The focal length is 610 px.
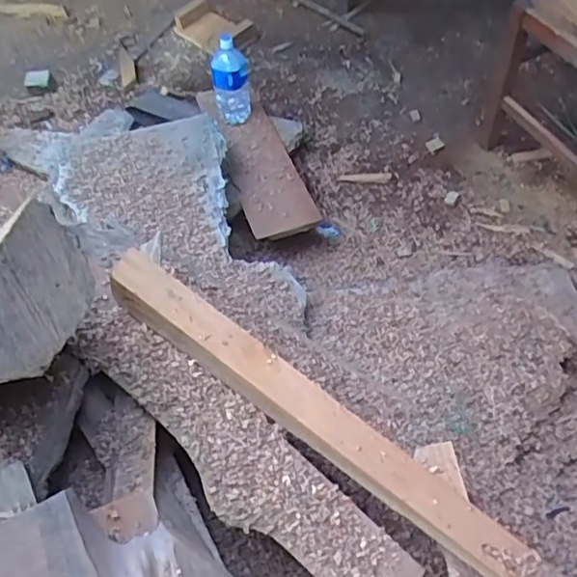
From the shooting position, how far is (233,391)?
29.52 inches

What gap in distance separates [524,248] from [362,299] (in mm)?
451

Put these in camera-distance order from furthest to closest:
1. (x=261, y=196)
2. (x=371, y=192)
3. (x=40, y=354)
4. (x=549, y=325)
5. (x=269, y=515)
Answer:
(x=371, y=192) > (x=261, y=196) > (x=549, y=325) > (x=269, y=515) > (x=40, y=354)

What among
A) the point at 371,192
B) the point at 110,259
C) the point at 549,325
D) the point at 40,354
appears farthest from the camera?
the point at 371,192

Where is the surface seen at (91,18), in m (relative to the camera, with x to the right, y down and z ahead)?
(-0.631, -0.863, 1.957)

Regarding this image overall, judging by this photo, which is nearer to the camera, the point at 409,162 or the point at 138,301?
the point at 138,301

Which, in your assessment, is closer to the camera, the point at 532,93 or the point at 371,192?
the point at 371,192

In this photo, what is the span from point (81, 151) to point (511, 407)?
41.11 inches

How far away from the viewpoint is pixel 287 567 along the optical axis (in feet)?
2.921

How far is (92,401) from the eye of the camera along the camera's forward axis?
816 mm

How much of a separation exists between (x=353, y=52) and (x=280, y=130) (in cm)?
49.9

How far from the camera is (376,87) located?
178.3cm

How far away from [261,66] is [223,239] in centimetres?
82.6

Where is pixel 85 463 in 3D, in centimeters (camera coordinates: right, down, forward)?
(-27.6, 23.8, 83.0)

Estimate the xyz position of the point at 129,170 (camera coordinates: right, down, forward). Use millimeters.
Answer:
(-345, -257, 1330)

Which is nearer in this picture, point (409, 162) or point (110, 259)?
point (110, 259)

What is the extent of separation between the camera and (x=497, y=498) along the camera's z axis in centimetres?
97.5

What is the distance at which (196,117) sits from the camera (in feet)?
4.805

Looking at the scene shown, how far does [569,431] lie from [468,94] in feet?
3.362

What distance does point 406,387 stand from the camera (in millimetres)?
1085

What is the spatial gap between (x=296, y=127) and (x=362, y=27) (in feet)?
1.762

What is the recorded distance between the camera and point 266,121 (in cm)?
158.8

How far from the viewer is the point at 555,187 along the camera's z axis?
153.6 cm
